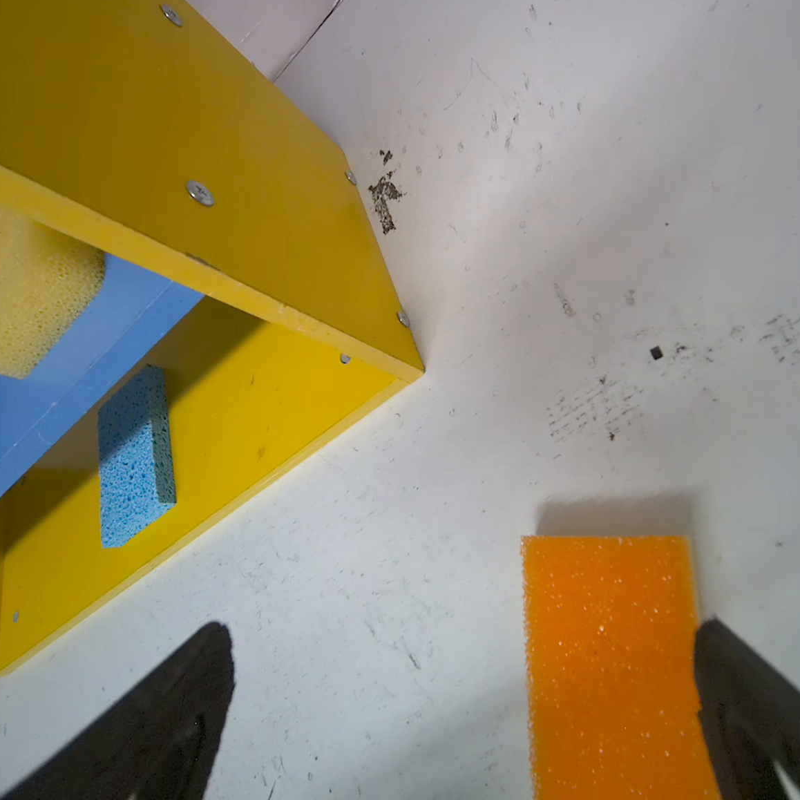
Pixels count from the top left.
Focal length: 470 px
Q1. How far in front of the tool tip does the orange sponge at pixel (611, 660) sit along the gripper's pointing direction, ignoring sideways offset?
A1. Approximately 5.5 centimeters.

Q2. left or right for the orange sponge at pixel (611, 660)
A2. Right.

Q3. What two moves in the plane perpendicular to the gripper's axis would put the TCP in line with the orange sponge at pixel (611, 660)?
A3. 5.7 centimeters right, then 8.4 centimeters down.

